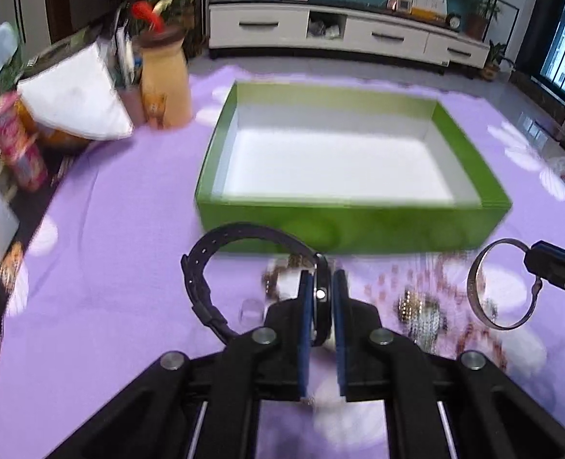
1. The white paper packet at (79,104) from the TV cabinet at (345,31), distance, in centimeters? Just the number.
173.7
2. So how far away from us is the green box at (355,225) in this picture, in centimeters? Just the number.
22.8
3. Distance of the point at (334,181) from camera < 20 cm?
no
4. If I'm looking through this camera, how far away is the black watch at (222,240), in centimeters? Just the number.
14.6
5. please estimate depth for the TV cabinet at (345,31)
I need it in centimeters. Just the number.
152.2
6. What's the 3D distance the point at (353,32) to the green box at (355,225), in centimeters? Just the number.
181.5
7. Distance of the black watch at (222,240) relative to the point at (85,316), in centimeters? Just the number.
17.8
